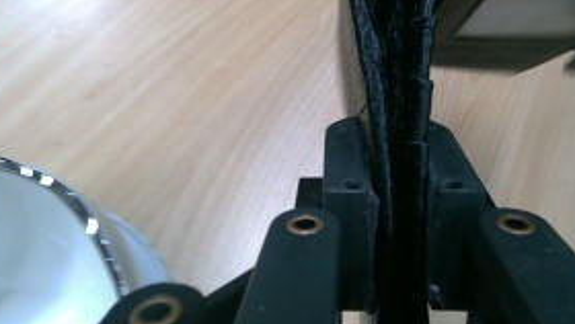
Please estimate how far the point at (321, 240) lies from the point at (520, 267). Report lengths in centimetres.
The distance is about 2.9 cm.

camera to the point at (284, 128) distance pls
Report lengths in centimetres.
Roughly 29.5 cm from the viewpoint.

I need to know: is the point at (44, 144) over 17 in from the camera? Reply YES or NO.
NO.

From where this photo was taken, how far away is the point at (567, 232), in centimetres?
26.2 cm, roughly.

